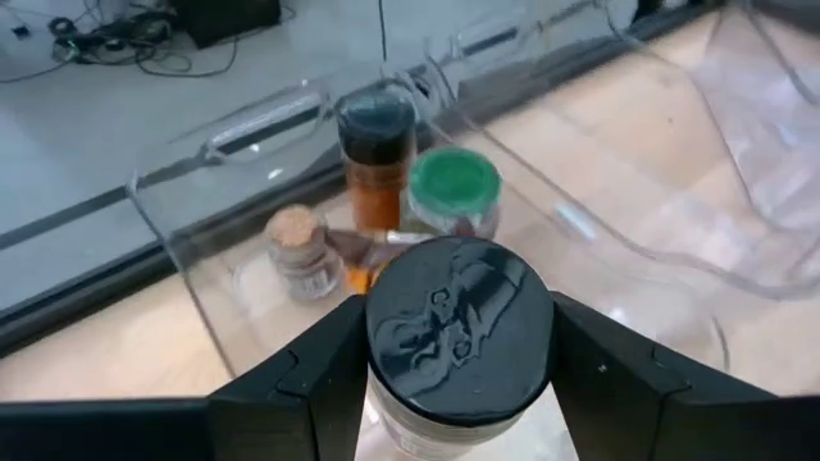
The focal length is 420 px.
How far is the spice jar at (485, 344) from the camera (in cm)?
9.1
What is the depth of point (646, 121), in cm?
39.6
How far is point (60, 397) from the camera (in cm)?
24.7
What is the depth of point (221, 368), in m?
0.257
